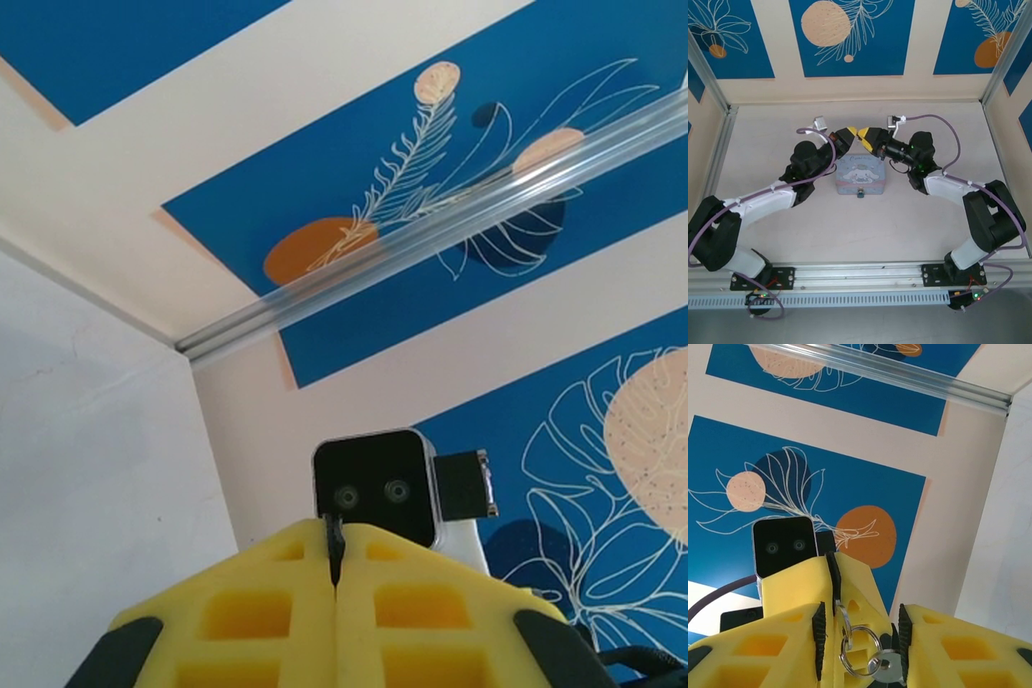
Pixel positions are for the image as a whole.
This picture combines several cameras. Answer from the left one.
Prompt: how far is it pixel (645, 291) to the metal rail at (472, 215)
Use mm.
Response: 243 mm

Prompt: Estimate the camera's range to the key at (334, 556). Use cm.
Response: 7.8 cm

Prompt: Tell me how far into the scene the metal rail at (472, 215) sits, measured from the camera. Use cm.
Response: 79.2 cm

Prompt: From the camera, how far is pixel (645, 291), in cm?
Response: 70.9 cm

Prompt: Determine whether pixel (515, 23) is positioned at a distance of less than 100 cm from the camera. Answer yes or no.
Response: yes

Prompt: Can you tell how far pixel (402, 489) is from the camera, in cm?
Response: 18.9 cm

